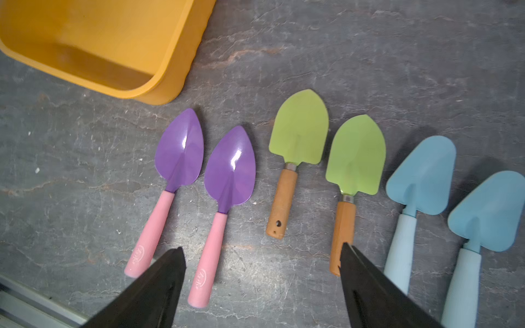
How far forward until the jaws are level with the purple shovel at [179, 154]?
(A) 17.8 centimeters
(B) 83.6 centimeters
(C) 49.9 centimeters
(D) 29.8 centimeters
A

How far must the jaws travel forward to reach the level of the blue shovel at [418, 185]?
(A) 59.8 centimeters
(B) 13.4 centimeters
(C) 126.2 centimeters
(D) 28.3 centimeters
B

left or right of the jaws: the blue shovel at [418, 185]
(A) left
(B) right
B

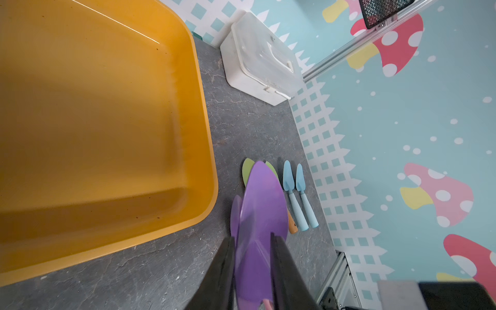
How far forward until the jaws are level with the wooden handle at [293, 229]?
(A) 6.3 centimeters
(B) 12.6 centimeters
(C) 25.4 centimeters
C

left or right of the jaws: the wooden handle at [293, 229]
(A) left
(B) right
B

